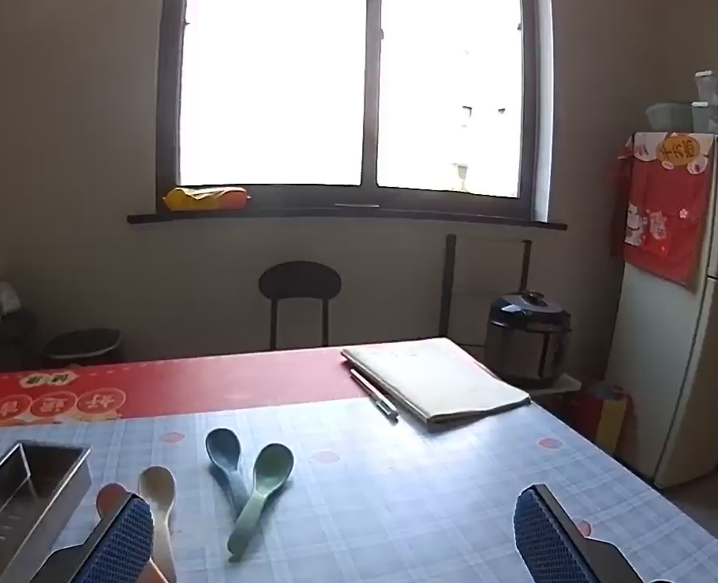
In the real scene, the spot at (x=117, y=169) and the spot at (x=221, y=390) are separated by 97 cm, point to point.
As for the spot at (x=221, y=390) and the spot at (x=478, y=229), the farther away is the spot at (x=478, y=229).
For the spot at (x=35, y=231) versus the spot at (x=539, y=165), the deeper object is the spot at (x=539, y=165).
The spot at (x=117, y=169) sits 130 cm from the camera.
